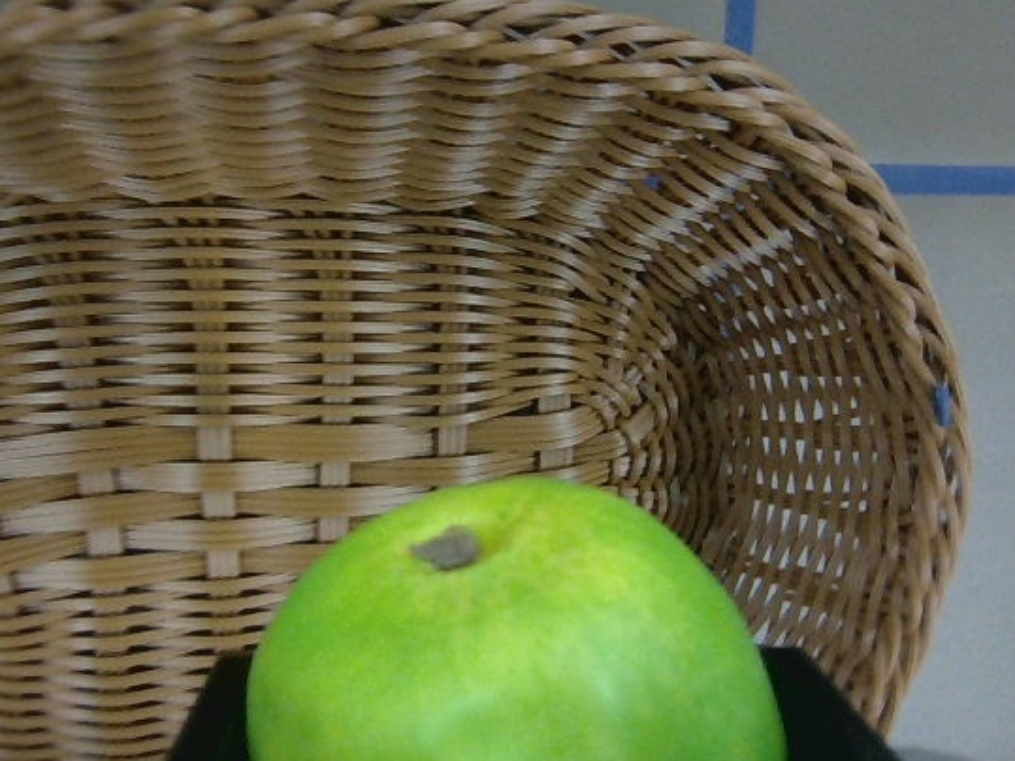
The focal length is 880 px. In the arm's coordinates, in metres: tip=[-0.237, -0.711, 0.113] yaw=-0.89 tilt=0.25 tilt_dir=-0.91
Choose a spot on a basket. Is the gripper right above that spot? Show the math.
Basket: at (221, 266)
Where the gripper would land: (396, 521)
Gap right in the picture ≈ -0.046 m
Gap up in the picture ≈ 0.076 m
Picture right, in the arm's axes = (cos(yaw), sin(yaw)) = (cos(-0.89), sin(-0.89)) = (0.629, -0.777)
Picture up, in the arm's axes = (-sin(yaw), cos(yaw)) = (0.777, 0.629)
Move = gap right × picture right + gap up × picture up = -0.046 × (0.629, -0.777) + 0.076 × (0.777, 0.629) = (0.030, 0.084) m
New position = tip + move = (-0.237, -0.711) + (0.030, 0.084) = (-0.207, -0.627) m
Length of the move = √(0.030² + 0.084²) = 0.089 m
Lined up (within 0.02 m)? 0.089 ≥ 0.02, so no
